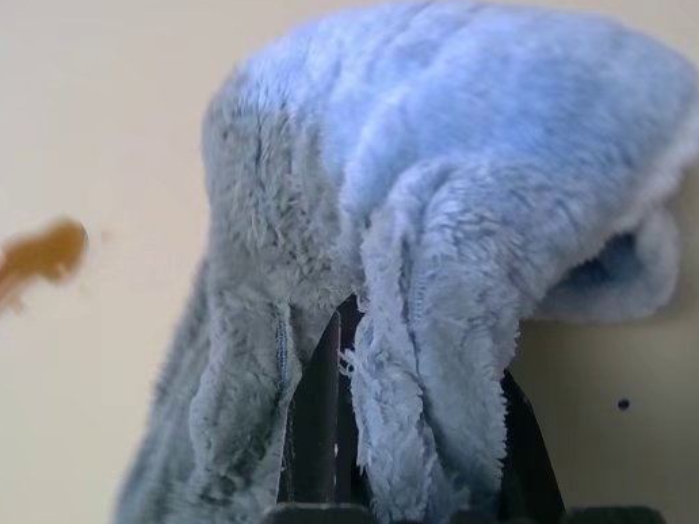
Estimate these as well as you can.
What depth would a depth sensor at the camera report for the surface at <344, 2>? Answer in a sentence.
In this image, the depth of the surface at <344, 2> is roughly 17.5 centimeters.
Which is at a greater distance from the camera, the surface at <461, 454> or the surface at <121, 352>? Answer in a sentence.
As for the surface at <461, 454> and the surface at <121, 352>, the farther away is the surface at <121, 352>.
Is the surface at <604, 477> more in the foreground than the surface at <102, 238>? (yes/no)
yes
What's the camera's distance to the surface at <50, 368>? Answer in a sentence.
The estimated depth of the surface at <50, 368> from the camera is 16.4 centimeters.
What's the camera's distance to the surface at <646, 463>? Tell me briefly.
The surface at <646, 463> is at a depth of 11.2 centimeters.
